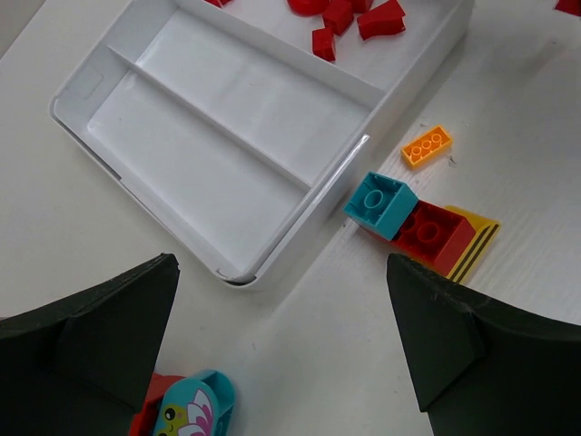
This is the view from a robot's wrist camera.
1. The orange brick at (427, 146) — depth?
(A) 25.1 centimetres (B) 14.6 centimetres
A
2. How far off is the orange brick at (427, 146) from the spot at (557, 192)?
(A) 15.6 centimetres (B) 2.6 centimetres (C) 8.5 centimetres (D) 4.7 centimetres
C
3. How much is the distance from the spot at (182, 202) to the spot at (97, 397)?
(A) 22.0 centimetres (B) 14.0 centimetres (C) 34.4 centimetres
A
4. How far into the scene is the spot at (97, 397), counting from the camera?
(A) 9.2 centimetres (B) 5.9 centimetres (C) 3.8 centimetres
A
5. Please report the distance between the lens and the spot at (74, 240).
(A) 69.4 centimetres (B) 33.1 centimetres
B
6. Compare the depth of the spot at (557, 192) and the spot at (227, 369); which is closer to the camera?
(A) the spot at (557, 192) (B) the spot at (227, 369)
A
